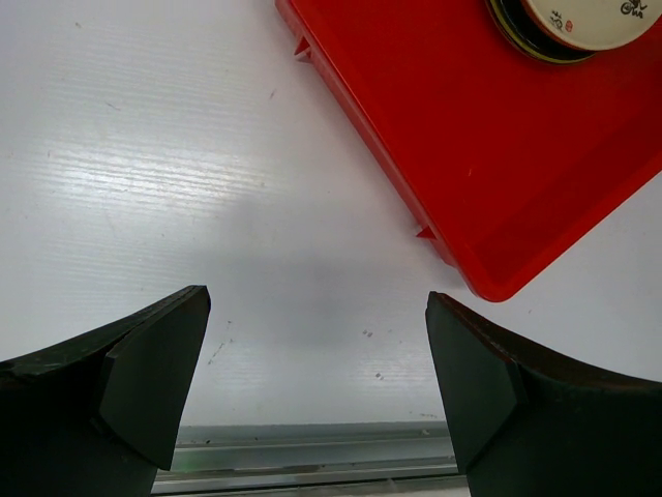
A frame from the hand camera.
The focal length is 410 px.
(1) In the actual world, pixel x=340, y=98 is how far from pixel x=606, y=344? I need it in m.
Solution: 0.363m.
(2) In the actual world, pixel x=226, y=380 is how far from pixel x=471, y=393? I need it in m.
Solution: 0.267m.
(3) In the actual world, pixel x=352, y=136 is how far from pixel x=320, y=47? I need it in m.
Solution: 0.094m.
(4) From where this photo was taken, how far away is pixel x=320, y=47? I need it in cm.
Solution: 24.4cm.
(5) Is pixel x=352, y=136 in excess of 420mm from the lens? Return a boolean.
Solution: False
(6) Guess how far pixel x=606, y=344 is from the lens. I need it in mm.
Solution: 414mm.
